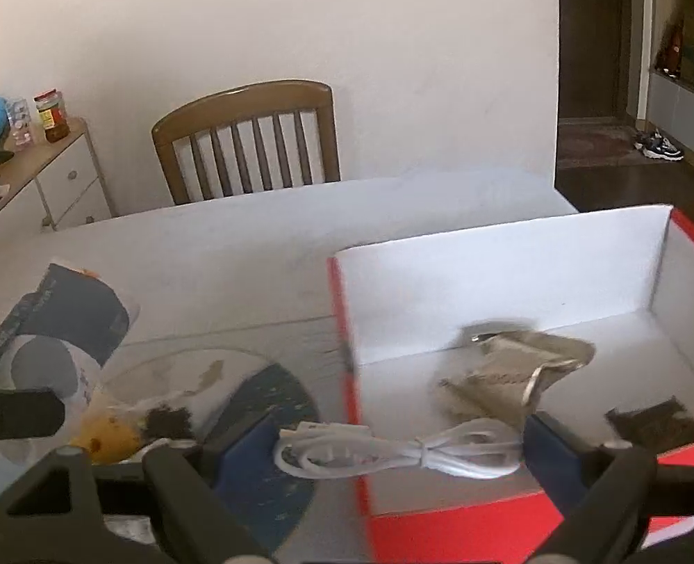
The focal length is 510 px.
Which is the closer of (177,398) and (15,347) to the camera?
(15,347)

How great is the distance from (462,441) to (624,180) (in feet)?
8.220

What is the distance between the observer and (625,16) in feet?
7.987

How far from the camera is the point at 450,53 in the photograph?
1.206 meters

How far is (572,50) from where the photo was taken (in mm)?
2575

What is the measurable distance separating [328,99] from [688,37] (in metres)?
2.140

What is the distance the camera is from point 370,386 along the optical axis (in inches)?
15.67

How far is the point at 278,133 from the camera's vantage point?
1284mm

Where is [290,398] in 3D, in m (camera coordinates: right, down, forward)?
(-0.046, 0.092, 0.405)

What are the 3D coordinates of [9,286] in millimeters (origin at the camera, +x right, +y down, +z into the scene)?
(-496, 3, 643)

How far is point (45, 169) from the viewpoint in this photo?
1061mm

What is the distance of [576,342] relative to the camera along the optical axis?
32.7 centimetres

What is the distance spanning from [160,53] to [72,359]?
1.224 meters

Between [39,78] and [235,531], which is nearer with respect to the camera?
[235,531]

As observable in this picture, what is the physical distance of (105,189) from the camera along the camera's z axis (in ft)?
4.503

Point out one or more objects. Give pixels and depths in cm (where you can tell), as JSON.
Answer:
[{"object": "round clear plate", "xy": [185, 381]}, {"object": "wrapper", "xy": [519, 374], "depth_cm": 32.2}, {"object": "bundled white cable", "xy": [401, 454]}, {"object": "flat dark packet", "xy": [654, 423], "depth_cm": 28.7}, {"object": "pack", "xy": [60, 332], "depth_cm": 19.6}]

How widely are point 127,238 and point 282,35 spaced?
2.434ft

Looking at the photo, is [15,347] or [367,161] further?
[367,161]
